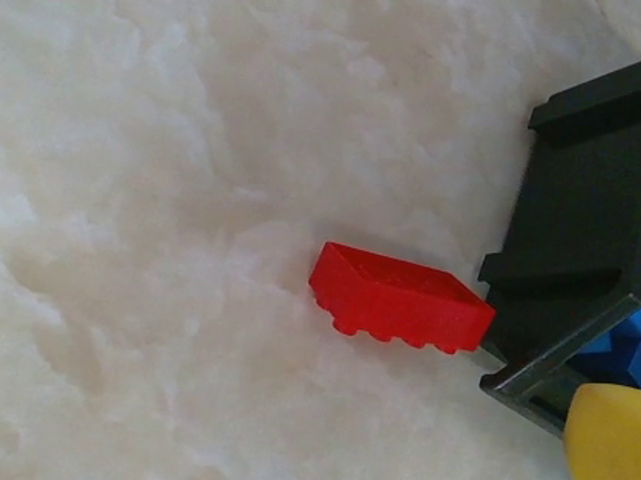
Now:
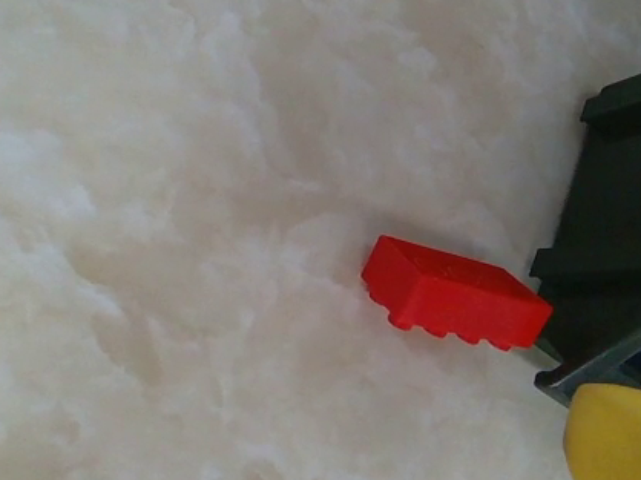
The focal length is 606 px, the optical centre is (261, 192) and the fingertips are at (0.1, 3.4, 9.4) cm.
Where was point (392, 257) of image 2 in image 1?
[338, 263]
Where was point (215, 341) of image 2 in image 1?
[160, 348]
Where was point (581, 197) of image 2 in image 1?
[529, 202]
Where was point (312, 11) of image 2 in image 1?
[259, 21]
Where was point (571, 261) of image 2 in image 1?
[517, 265]
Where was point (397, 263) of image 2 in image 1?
[343, 269]
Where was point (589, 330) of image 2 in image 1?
[532, 332]
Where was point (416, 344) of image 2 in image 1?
[363, 349]
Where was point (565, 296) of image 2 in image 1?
[510, 300]
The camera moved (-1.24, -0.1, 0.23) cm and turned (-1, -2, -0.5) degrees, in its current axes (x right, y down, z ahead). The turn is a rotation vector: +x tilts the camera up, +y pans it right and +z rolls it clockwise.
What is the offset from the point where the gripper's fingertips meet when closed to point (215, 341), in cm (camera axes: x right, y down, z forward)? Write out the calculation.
Same point in image 1: (160, 348)
Lens distortion: small
Without the rotation = (160, 348) rotated by (1, 2, 0.5) degrees = (181, 335)
Disparity in x = 181 - 215 = -34 px
Pixels from centre = 181 - 261 = -80 px
Depth = (focal length · move right - pixels from centre · move ahead) / disparity = (606 · (-1.24) - (-80) · 0.23) / (-34) = (-751.44 - (-18.4)) / (-34) = -733.04 / (-34) = 21.6 cm
Right of the camera = (x - centre x) · depth / focal length = (215 - 261) · 21.6 / 606 = -1.6 cm
Down from the camera = (y - centre y) · depth / focal length = (341 - 192) · 21.6 / 606 = 5.3 cm
From the fingertips = (right, down, depth) - fingertips = (-1.6, 5.3, 21.6) - (0.1, 3.4, 9.4) = (-1.7, 1.9, 12.2) cm
Would the fingertips close on that exact spot? no
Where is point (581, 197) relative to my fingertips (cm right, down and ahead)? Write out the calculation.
Same point in image 1: (529, 202)
Lens distortion: small, but there's too little parallax to triangulate reliably
Depth by eye ≈ 28.4 cm
Right of the camera ≈ 15.2 cm
Down from the camera ≈ 0.2 cm
From the fingertips = (right, down, depth) - fingertips = (15.2, 0.2, 28.4) - (0.1, 3.4, 9.4) = (15.1, -3.2, 19.0) cm
Would the fingertips close on that exact spot? no
